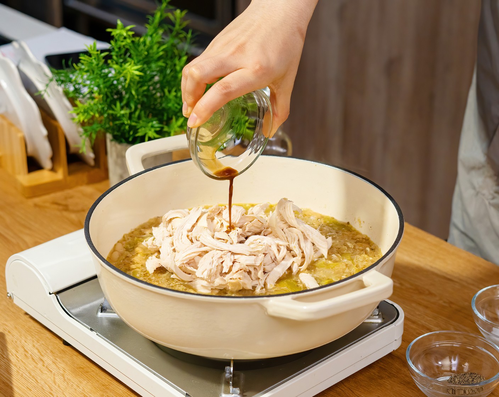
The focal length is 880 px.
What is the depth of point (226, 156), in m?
0.82
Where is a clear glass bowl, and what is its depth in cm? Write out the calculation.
Pixel: (232, 135)
Endpoints: (197, 166), (269, 101)
Apparent size = sqrt((269 - 197)^2 + (166 - 101)^2) = 97 px
True size ≈ 8.9 cm
Distance from the camera = focal length * true size / apparent size = 880 * 8.9 / 97 = 80.7 cm
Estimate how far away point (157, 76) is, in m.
1.11
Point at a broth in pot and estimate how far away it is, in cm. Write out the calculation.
Pixel: (244, 250)
Endpoints: (108, 255), (378, 249)
Apparent size = sqrt((378 - 108)^2 + (255 - 249)^2) = 270 px
True size ≈ 24.6 cm
Distance from the camera = focal length * true size / apparent size = 880 * 24.6 / 270 = 80.2 cm
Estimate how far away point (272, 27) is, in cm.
78.4
